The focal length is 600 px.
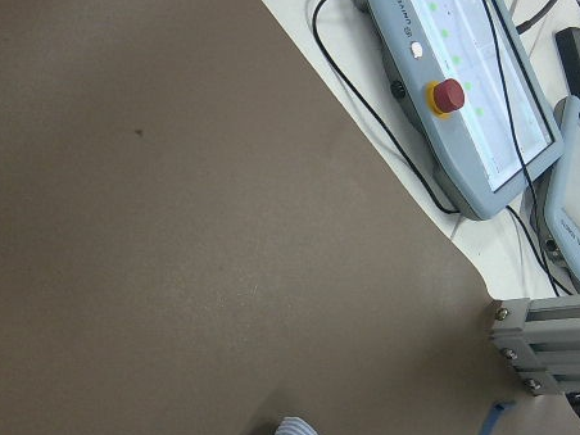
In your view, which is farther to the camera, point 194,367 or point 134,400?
point 194,367

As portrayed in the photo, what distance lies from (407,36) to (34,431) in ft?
1.503

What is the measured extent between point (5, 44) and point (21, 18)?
0.014 metres

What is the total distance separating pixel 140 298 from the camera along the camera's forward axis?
0.805ft

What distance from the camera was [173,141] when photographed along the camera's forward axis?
272 mm

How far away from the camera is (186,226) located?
26.7cm

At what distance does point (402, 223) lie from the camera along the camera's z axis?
0.365m

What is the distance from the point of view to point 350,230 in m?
0.335

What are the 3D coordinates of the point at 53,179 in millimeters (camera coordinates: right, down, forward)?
(-93, -15, 232)

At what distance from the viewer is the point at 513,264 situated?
2.100 ft

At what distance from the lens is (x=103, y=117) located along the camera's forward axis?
0.252m

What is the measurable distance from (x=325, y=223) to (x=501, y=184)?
13.14 inches

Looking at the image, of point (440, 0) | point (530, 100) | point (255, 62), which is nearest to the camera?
point (255, 62)

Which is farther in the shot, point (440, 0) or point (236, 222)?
point (440, 0)

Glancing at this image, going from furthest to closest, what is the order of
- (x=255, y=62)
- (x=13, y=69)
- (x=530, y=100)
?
(x=530, y=100), (x=255, y=62), (x=13, y=69)

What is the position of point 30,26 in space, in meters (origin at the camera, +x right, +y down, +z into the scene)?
(-0.104, -0.077, 0.239)

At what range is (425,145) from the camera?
580 millimetres

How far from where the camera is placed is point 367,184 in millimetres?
353

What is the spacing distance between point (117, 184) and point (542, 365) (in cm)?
29.4

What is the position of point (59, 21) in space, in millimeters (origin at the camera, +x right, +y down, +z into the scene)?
(-96, -82, 248)

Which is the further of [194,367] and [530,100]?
[530,100]

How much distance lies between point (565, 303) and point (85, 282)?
28.6 cm
